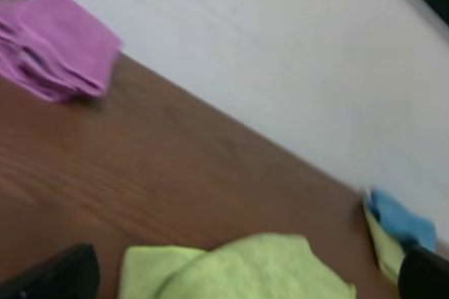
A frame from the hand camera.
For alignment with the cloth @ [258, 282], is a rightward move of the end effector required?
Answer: Yes.
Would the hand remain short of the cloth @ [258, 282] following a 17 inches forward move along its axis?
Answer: No.
